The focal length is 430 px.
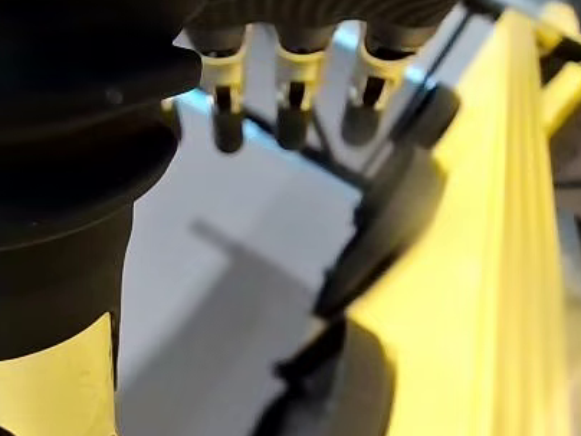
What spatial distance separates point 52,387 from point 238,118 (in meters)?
0.12

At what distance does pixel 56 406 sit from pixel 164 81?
63 mm

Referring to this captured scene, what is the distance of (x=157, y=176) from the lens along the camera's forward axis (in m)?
0.07

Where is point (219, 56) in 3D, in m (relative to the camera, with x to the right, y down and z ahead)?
(-0.024, -0.054, 0.141)

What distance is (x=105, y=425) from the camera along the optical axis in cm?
8.9

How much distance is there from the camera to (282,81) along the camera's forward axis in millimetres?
164

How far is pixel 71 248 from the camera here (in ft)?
0.21

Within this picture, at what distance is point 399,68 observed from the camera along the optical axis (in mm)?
143

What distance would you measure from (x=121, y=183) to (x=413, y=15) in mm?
80

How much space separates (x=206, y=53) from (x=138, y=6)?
0.09 m

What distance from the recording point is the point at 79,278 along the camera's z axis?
6.9 centimetres

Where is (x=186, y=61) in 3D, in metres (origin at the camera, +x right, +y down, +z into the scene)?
(-0.016, -0.024, 0.063)

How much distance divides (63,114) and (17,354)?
0.148 feet

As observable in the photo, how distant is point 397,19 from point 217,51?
5.9cm

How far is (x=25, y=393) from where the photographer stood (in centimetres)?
7.4

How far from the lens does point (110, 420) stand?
91 mm

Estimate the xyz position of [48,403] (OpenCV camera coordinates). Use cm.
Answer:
(-4.4, 3.4, 7.7)

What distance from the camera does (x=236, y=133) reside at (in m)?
0.17
